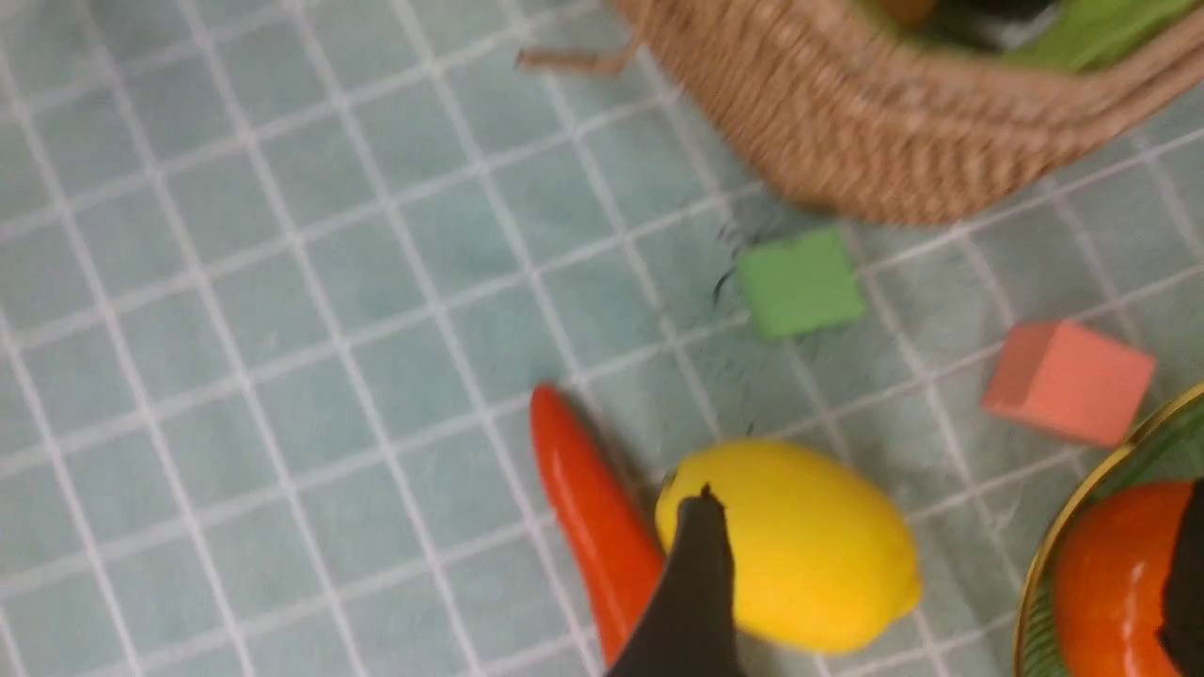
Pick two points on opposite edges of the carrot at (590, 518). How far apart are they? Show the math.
Actual size ≈ 2.6 cm
Edges: (562, 529), (632, 504)
Apparent size = √((632 - 562)² + (529 - 504)²) = 74 px
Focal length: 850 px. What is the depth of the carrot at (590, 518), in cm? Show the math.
Depth = focal length · actual size / apparent size = 850 · 2.6 / 74 = 29.9 cm
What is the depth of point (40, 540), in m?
0.329
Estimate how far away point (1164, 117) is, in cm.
33.4
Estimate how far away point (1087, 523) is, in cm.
28.0
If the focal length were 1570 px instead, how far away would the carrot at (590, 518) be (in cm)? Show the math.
Depth = focal length · actual size / apparent size = 1570 · 2.6 / 74 = 55.2 cm
